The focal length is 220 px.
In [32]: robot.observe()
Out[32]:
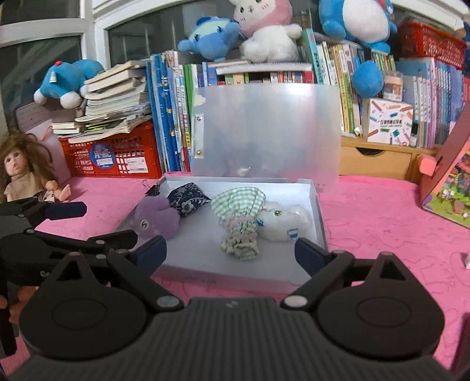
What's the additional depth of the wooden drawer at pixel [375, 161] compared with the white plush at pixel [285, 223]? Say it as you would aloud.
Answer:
Twelve centimetres.
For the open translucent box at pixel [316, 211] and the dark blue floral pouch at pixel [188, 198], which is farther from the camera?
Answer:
The dark blue floral pouch.
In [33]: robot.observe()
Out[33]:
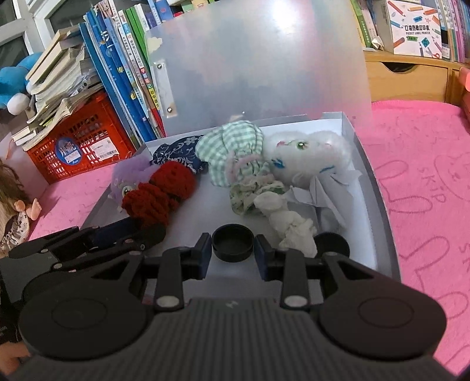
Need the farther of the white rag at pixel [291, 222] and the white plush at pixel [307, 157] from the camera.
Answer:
The white plush.
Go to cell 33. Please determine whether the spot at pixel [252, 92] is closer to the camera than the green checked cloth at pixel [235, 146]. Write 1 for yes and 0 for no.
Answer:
0
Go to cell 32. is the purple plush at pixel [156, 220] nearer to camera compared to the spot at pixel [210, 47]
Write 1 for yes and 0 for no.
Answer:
1
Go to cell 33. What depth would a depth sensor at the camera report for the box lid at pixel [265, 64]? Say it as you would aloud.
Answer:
Twenty-six centimetres.
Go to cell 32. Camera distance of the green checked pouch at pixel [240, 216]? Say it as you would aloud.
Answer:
Twenty-nine centimetres.
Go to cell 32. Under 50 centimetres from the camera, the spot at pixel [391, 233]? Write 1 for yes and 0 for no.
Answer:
1
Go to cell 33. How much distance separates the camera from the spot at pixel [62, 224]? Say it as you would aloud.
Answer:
Thirty centimetres.
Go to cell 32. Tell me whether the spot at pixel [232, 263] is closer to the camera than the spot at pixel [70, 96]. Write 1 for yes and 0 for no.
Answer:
1
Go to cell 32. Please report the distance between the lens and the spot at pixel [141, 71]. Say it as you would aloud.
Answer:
Forty-three centimetres.
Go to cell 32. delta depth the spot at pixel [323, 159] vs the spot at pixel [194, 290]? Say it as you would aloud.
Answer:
Sixteen centimetres.
